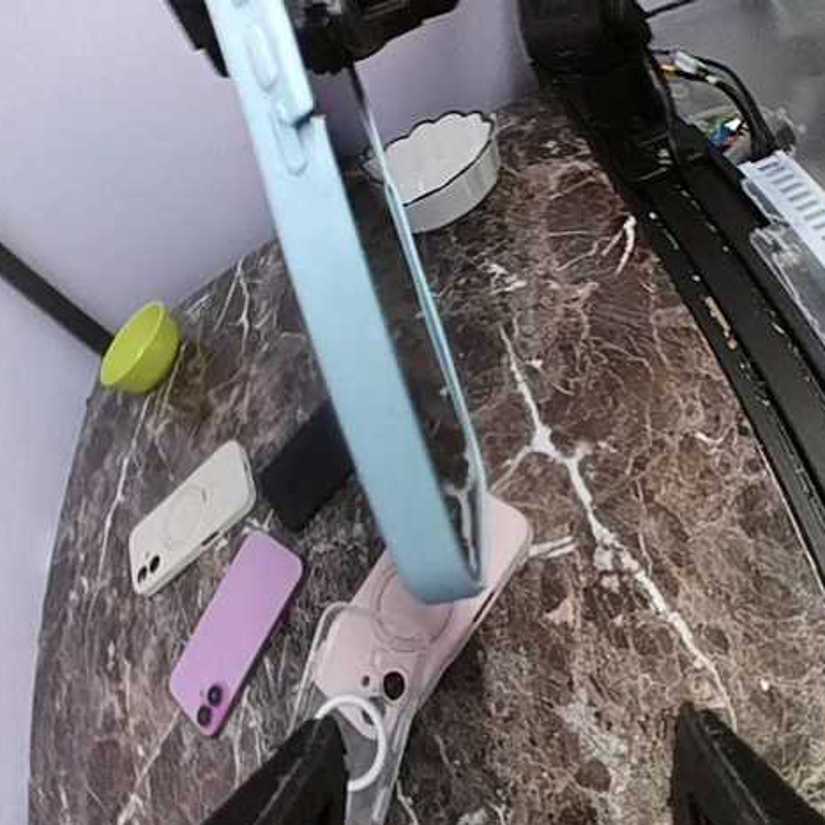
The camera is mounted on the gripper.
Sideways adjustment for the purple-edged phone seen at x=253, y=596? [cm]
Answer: left by 17.1 cm
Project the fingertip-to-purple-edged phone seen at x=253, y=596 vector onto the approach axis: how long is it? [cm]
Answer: 23.9 cm
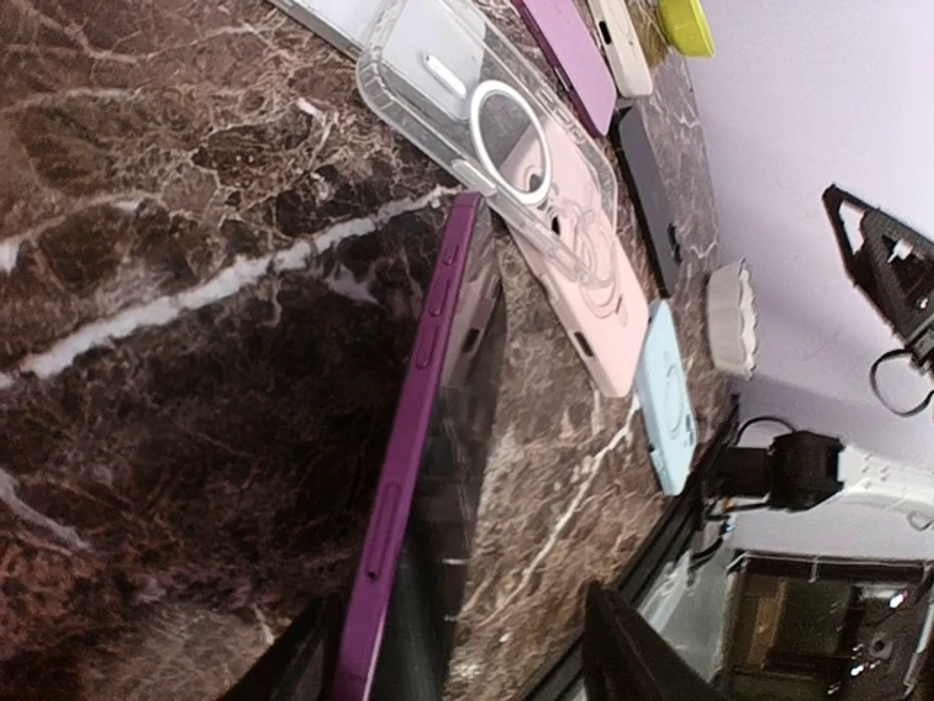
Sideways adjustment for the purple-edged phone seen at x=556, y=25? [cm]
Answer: right by 5.6 cm
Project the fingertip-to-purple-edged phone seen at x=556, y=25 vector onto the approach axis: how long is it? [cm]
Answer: 24.1 cm
